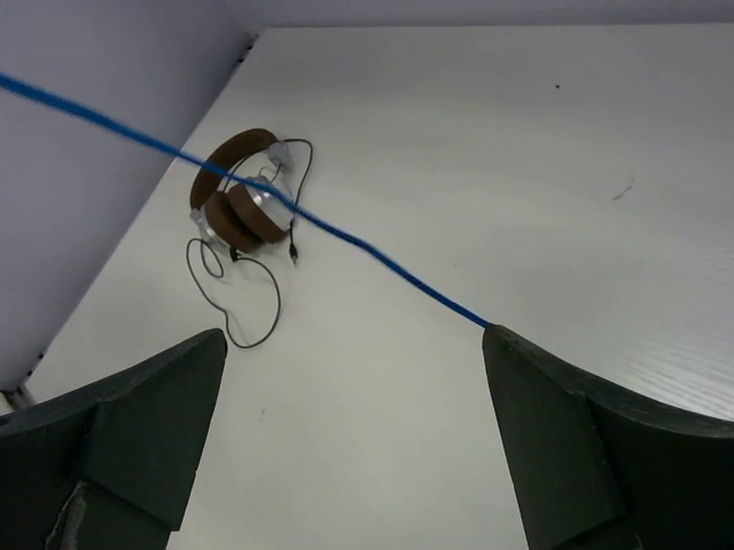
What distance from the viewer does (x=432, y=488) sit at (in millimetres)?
346

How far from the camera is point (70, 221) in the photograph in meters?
0.71

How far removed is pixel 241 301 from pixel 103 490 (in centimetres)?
45.7

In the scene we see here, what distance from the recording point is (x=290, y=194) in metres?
0.56

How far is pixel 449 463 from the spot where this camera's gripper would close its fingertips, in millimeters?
243

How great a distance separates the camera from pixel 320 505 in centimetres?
38.3

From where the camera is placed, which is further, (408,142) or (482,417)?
(408,142)

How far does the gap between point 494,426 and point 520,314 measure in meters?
0.09

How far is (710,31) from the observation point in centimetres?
39.4

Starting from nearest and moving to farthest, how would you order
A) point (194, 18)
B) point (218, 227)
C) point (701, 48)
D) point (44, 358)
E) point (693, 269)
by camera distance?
point (693, 269) → point (701, 48) → point (218, 227) → point (44, 358) → point (194, 18)

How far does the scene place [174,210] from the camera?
0.67 meters

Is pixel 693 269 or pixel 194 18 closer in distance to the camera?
pixel 693 269

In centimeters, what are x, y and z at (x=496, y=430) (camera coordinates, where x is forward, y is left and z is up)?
(34.1, -9.6, -11.5)

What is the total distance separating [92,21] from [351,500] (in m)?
0.73

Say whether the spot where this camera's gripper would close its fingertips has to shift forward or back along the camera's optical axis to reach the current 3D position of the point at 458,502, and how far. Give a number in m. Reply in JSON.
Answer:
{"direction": "forward", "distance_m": 0.184}

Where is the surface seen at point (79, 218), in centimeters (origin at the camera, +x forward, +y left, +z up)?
(71.6, 46.2, 9.6)

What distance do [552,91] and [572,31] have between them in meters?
0.08

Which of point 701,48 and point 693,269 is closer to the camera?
point 693,269

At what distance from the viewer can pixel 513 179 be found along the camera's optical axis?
424 millimetres

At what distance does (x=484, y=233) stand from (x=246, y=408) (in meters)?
0.29

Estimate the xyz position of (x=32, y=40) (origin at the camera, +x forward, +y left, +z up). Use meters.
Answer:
(0.608, 0.457, 0.323)

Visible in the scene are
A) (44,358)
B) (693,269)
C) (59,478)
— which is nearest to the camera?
(59,478)

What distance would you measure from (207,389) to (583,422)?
0.329ft

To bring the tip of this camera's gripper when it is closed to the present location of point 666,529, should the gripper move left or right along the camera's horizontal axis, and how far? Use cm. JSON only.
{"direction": "right", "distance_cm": 4.6}

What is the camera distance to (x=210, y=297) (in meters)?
0.56

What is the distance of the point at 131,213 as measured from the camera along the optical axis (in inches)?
30.45

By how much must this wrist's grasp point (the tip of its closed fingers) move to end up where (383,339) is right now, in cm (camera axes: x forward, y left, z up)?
(27.1, -1.9, -3.8)
